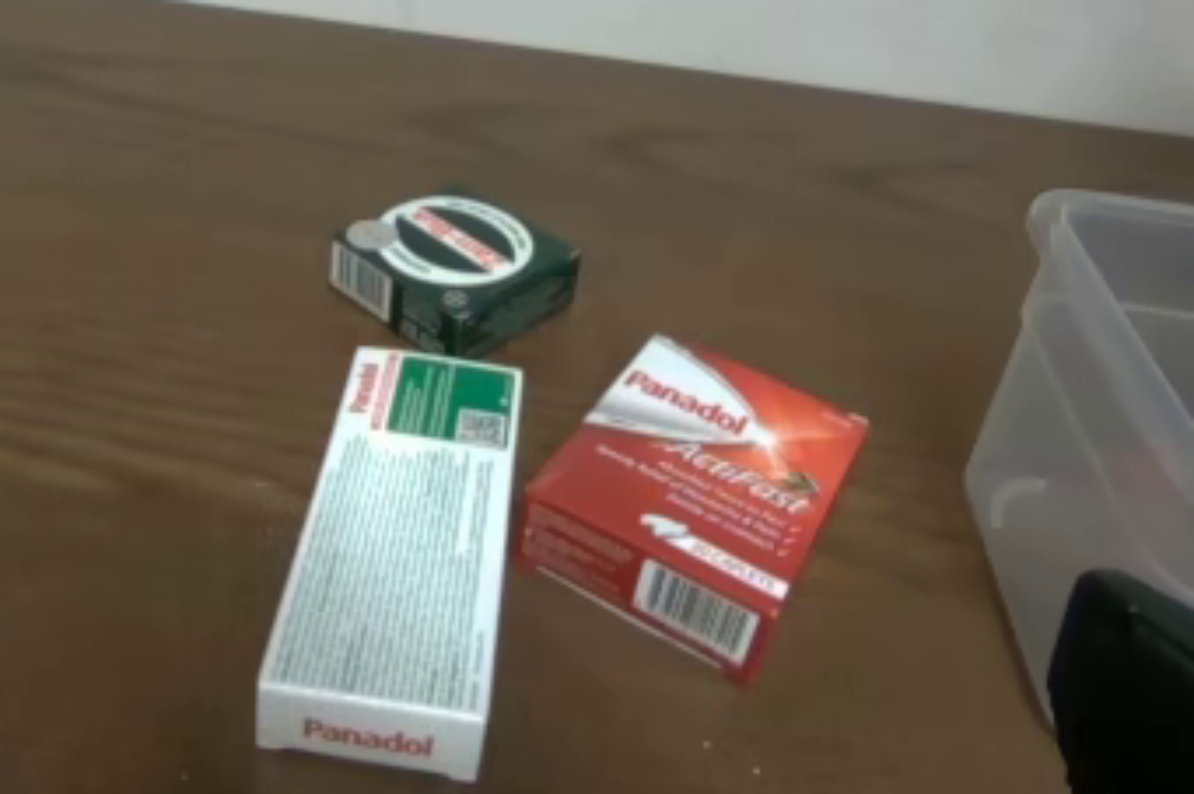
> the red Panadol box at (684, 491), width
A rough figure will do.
3 inches
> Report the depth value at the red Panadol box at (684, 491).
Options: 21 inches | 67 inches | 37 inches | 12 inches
12 inches
